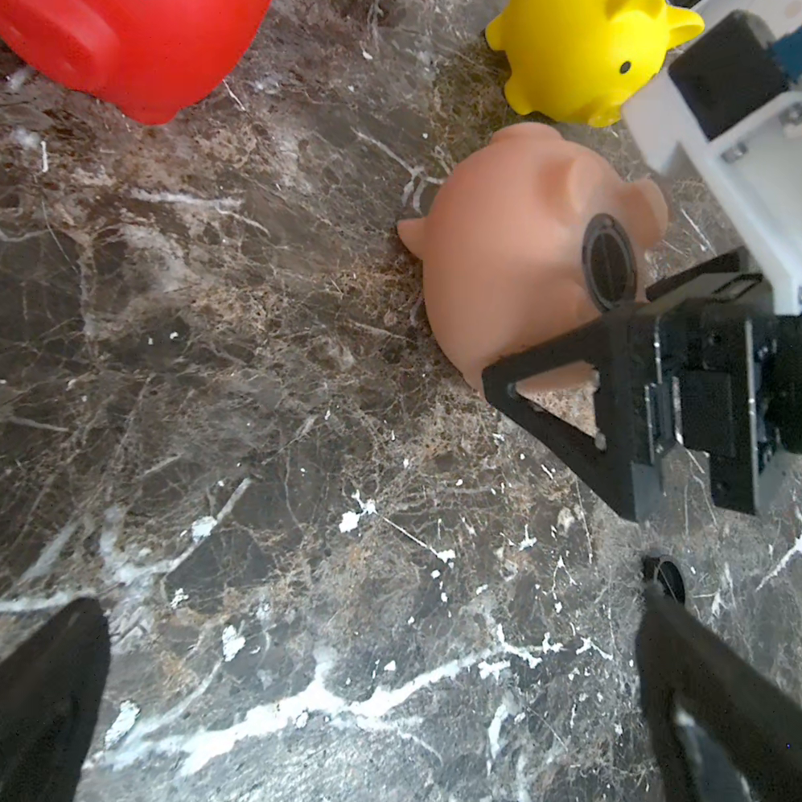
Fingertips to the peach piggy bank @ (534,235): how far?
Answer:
Around 17.8 cm.
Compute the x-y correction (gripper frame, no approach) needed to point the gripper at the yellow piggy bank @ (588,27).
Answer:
14.0 cm to the right / 9.0 cm up.
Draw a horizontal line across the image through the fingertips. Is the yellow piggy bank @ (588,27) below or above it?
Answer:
Above.
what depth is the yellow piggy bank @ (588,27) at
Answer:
Around 34.4 cm.
